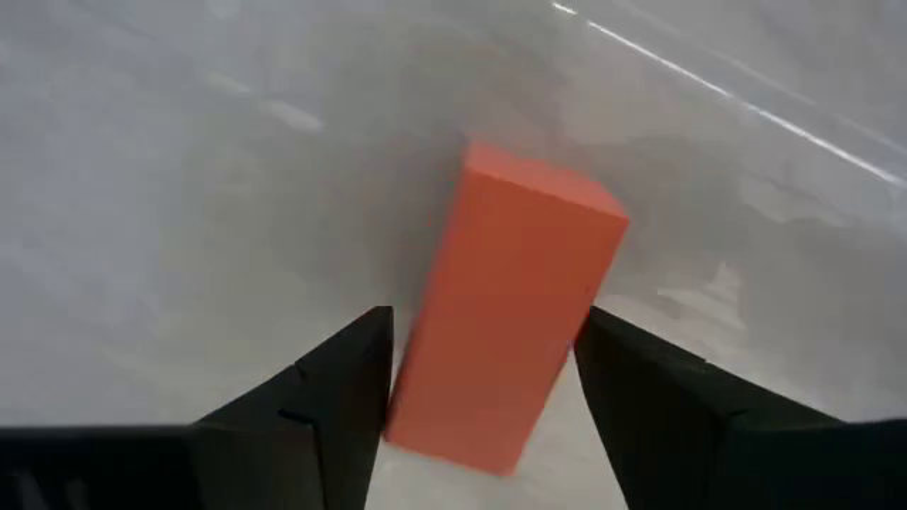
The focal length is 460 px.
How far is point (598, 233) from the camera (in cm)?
7.7
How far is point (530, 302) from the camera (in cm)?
8.1
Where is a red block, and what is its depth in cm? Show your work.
Location: (508, 305)
Endpoints: (424, 290), (575, 336)
Apparent span = sqrt((575 - 424)**2 + (336 - 290)**2) = 158 px
Physical span ~ 2.9 cm
Depth = focal length * physical span / apparent span = 460 * 2.9 / 158 = 8.4 cm
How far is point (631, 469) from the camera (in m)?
0.082
